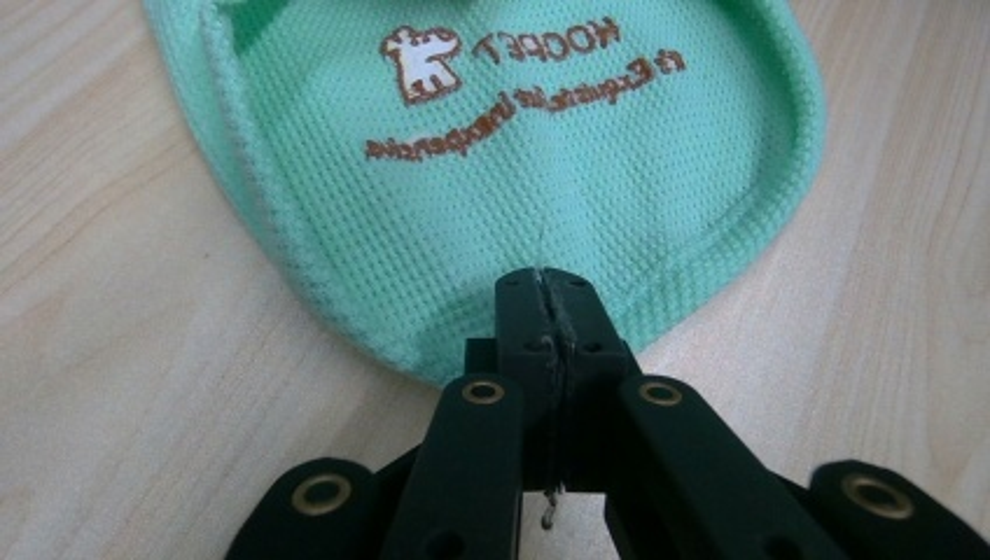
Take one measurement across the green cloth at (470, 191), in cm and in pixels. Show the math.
Physical size ≈ 14.1 cm
Edges: (227, 191), (804, 191)
Size in pixels = 804 − 227 = 577 px
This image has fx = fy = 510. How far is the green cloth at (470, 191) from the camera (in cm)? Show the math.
Depth = focal length × physical size ÷ size in pixels = 510 × 14.1 ÷ 577 = 12.5 cm
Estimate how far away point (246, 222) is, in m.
0.110
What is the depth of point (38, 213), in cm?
10.7
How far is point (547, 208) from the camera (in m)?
0.121
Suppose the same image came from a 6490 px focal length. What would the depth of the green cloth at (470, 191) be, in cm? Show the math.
Depth = focal length × physical size ÷ size in pixels = 6490 × 14.1 ÷ 577 = 158.6 cm
